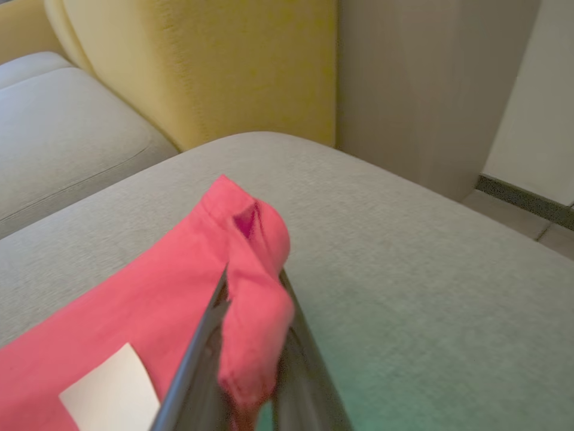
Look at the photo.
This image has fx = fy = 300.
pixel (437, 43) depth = 428 millimetres
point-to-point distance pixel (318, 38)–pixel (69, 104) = 543 millimetres
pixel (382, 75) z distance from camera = 507 millimetres
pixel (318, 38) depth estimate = 491 millimetres
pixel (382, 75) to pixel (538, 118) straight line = 318 millimetres
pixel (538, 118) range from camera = 588 millimetres
